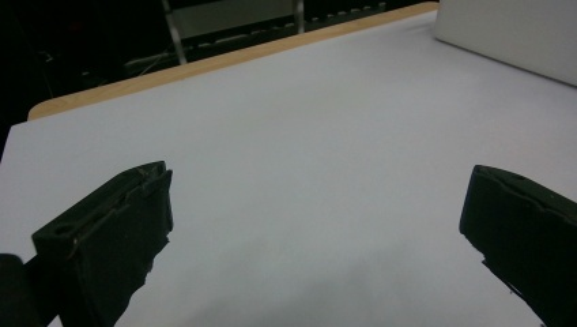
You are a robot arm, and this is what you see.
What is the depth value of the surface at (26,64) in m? 1.089
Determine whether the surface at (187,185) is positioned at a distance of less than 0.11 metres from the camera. no
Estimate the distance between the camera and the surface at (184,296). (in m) 0.179
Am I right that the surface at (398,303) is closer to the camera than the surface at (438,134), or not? yes
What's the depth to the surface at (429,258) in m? 0.190
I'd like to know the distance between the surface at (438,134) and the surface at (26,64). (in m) 1.417
